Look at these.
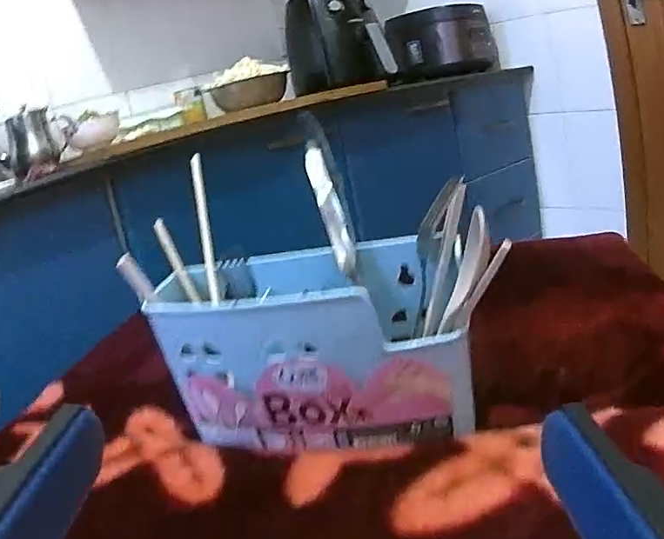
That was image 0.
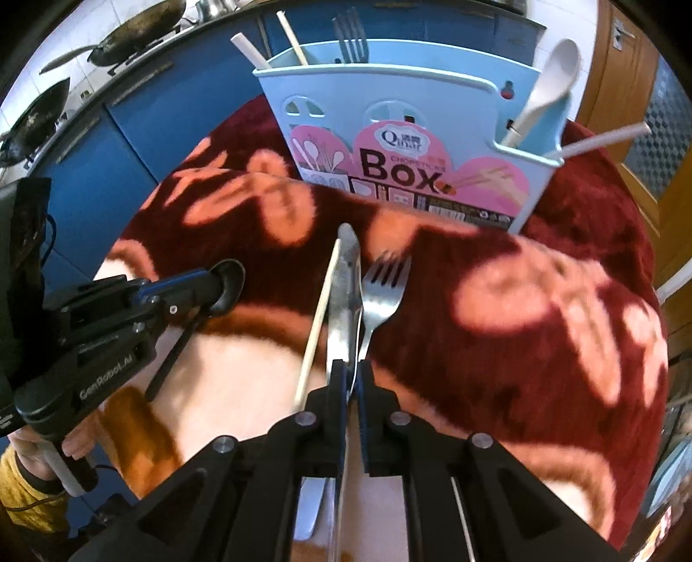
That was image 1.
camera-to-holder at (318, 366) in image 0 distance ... 294 mm
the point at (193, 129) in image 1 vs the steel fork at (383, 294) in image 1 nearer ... the steel fork at (383, 294) in image 1
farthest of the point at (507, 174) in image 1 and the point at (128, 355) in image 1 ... the point at (507, 174) in image 1
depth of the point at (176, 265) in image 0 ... 362 mm
